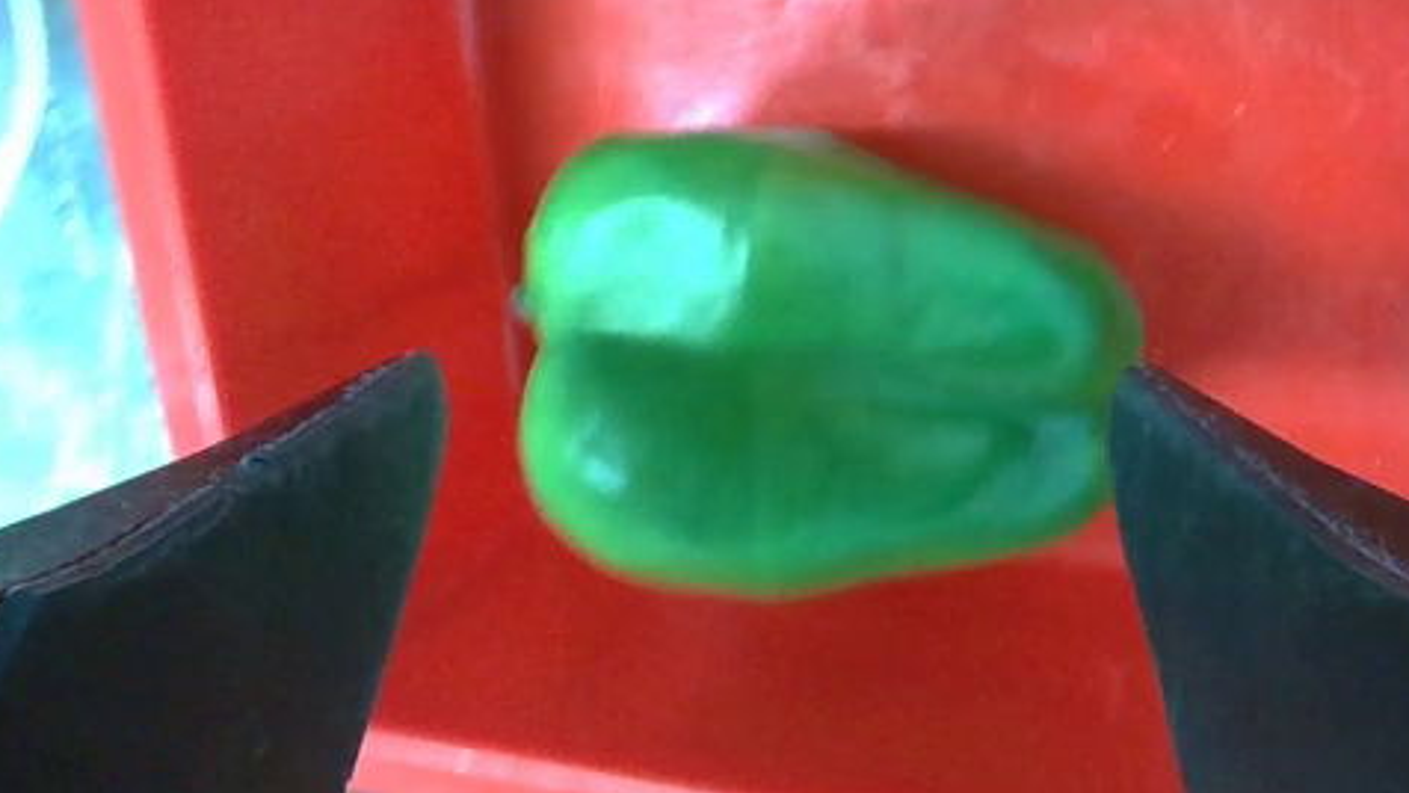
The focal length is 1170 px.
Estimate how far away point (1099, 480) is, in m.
0.17
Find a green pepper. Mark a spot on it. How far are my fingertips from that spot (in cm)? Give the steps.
Where the fingertips would meet: at (766, 390), depth ~ 14.9 cm
Green pepper: at (827, 371), depth ~ 15.8 cm
Forward = object depth - fingertip depth = 15.8 - 14.9 = 0.9 cm
Right of the fingertips ~ 0.8 cm
Down from the fingertips ~ -0.1 cm
Total distance = sqrt(forward**2 + right**2 + down**2) = sqrt(0.9**2 + 0.8**2 + (-0.1)**2) = 1.2 cm
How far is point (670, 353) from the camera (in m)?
0.16
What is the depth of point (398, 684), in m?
0.20
